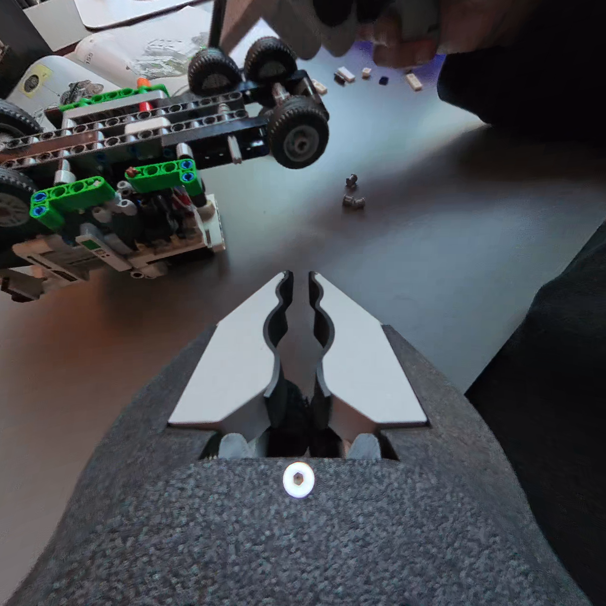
In this image, the depth of the spot at x=280, y=287 is roughly 12.1 cm.
Seen from the camera, of the spot at x=491, y=281 and the spot at x=62, y=262 the further one is the spot at x=491, y=281.
Between the spot at x=344, y=171 and the spot at x=12, y=406, the lens is nearest to the spot at x=12, y=406.
Between the spot at x=12, y=276 and the spot at x=601, y=159, the one that comes first in depth is the spot at x=12, y=276.
distance from the spot at x=601, y=159 to the spot at x=280, y=287 is roughly 30.8 cm
